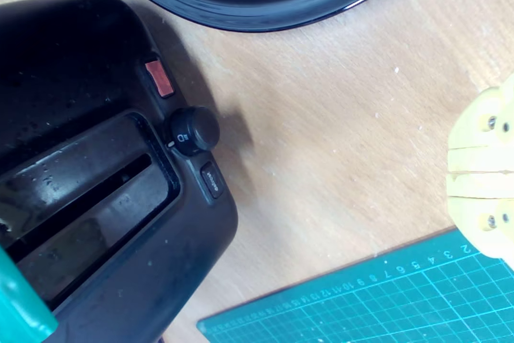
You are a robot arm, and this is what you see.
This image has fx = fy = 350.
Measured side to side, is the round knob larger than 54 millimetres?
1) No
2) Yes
1) No
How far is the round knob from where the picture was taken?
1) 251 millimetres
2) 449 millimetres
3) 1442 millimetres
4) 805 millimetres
1) 251 millimetres
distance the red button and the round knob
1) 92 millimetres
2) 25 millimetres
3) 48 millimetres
3) 48 millimetres
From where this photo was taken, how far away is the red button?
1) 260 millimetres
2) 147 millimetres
1) 260 millimetres
